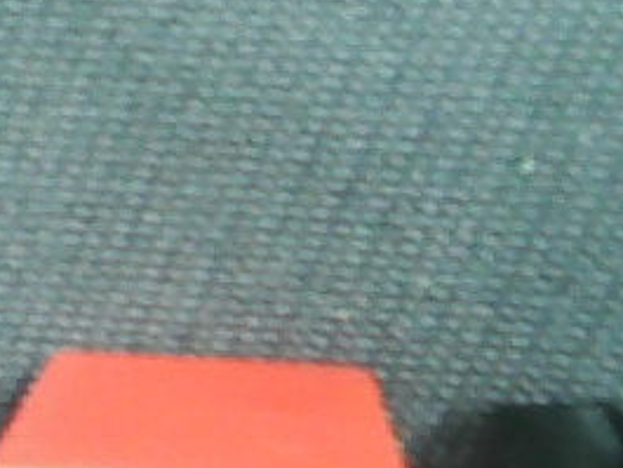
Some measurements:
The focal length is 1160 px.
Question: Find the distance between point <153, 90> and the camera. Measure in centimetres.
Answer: 11.6 centimeters

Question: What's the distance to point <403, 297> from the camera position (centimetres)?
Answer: 12.2 centimeters

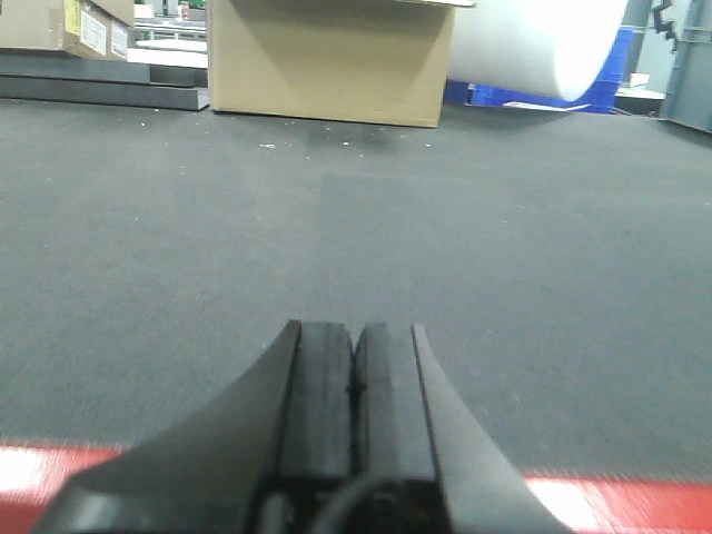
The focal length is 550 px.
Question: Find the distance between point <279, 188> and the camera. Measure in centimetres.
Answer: 65.7 centimeters

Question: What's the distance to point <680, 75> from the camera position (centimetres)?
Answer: 131.7 centimeters

